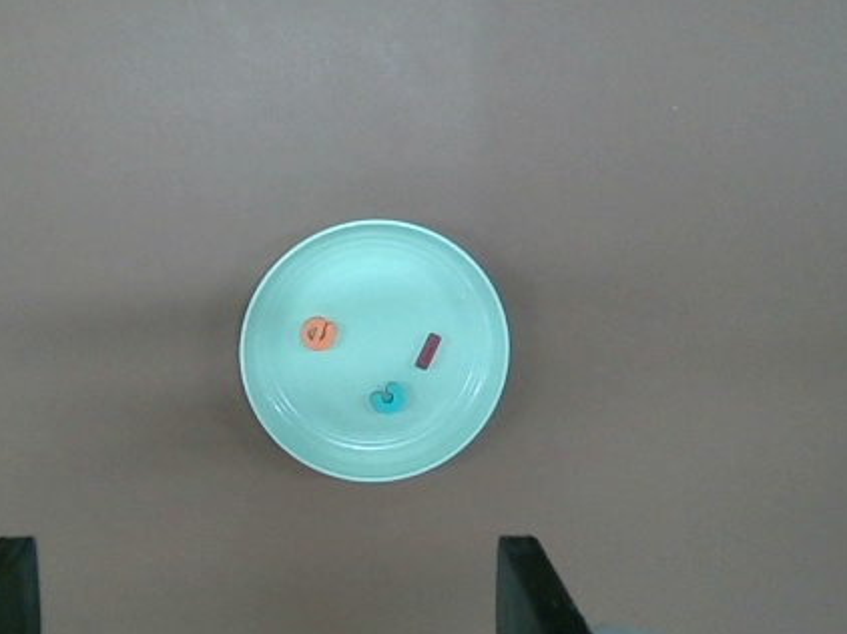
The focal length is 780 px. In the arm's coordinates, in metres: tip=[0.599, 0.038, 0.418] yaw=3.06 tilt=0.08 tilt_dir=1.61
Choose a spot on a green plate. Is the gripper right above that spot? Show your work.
Green plate: pixel (356, 410)
Where the gripper would land: (300, 255)
Gap right in the image ≈ 0.040 m
Gap up in the image ≈ -0.124 m
Image right, in the arm's axes = (cos(yaw), sin(yaw)) = (cos(3.06), sin(3.06)) = (-0.997, 0.082)
Image up, in the arm's axes = (-sin(yaw), cos(yaw)) = (-0.082, -0.997)
Move = gap right × image right + gap up × image up = 0.040 × (-0.997, 0.082) + (-0.124) × (-0.082, -0.997) = (-0.030, 0.127) m
Target = tip + move = (0.599, 0.038) + (-0.030, 0.127) = (0.569, 0.165) m
Distance to move = √((-0.030)² + 0.127²) = 0.130 m
Lined up (within 0.02 m)? 0.130 ≥ 0.02, so no
